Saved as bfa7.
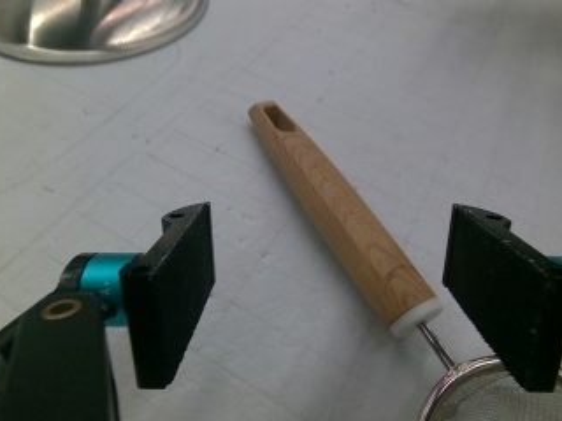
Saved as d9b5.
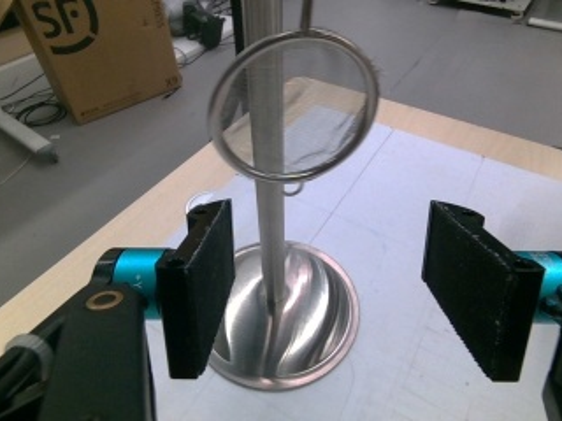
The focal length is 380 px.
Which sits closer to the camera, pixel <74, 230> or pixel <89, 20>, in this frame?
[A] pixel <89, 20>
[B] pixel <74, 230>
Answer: [B] pixel <74, 230>
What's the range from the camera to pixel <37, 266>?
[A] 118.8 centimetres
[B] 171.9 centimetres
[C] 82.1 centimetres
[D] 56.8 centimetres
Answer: [A] 118.8 centimetres
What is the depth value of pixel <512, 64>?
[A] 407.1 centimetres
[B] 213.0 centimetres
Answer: [B] 213.0 centimetres
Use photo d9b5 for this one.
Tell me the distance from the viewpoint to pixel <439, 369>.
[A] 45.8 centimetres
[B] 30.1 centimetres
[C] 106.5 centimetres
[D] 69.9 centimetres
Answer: [B] 30.1 centimetres
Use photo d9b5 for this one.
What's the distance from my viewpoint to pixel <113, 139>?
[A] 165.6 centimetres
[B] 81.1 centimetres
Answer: [A] 165.6 centimetres
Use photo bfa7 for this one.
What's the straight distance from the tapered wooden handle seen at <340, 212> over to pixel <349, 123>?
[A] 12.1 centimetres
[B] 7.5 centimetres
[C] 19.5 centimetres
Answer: [B] 7.5 centimetres
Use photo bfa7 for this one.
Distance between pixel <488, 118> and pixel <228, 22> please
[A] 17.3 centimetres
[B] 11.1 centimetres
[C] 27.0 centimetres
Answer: [A] 17.3 centimetres
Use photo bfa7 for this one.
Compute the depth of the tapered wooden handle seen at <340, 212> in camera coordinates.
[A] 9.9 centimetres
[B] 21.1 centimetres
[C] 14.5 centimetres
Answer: [C] 14.5 centimetres
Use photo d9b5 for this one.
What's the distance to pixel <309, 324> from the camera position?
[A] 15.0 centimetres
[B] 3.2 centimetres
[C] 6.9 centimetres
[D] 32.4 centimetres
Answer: [D] 32.4 centimetres
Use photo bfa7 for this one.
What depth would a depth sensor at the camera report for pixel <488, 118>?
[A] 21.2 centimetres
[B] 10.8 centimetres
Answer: [A] 21.2 centimetres
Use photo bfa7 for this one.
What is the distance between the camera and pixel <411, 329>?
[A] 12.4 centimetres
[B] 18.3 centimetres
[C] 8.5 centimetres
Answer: [A] 12.4 centimetres
